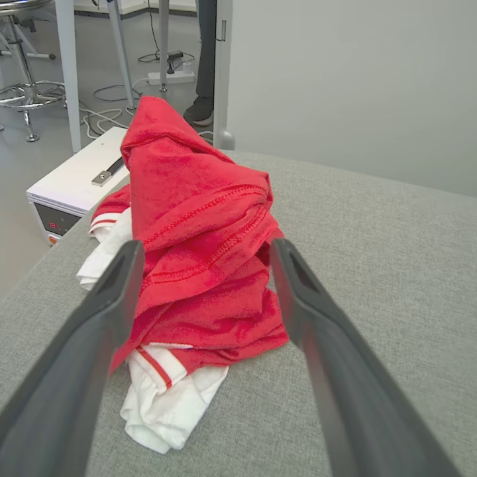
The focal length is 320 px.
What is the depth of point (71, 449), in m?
0.057
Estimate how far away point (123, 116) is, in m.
1.346
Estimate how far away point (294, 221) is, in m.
0.313
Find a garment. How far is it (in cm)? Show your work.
Pixel: (196, 246)
Edge pixels: (143, 97), (212, 398)
Size in the image = √((212 - 143)² + (398 - 97)²) = 309 px
True size ≈ 20.2 cm
Distance from the camera = focal length · true size / size in the image = 320 · 20.2 / 309 = 20.9 cm
